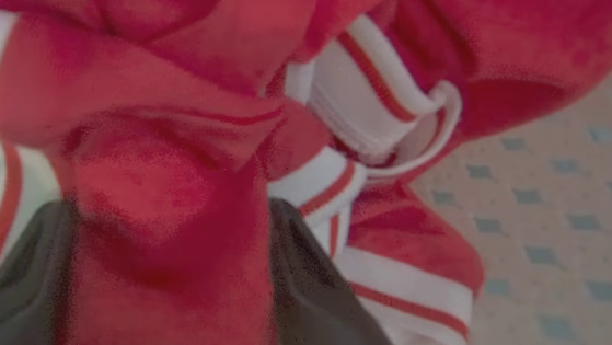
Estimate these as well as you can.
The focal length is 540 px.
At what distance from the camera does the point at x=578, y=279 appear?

Estimated at 25.0 centimeters.

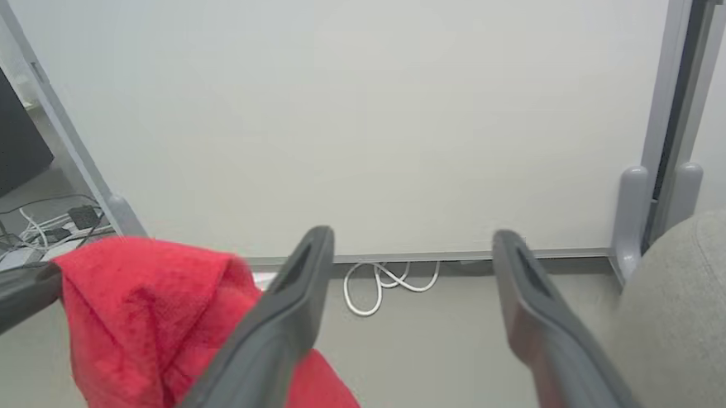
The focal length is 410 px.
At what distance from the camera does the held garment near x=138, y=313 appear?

Estimated at 18.8 centimeters.

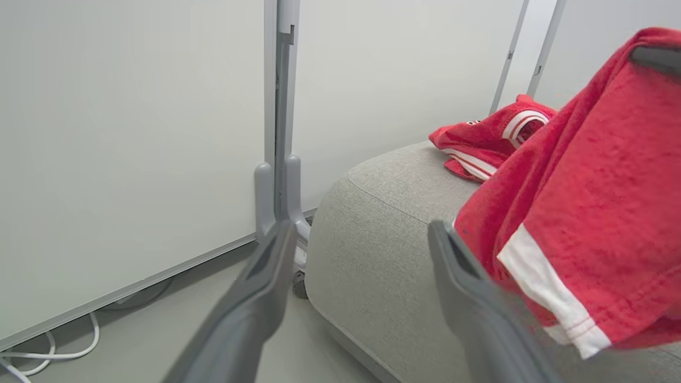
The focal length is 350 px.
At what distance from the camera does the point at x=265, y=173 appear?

Estimated at 75.5 centimeters.

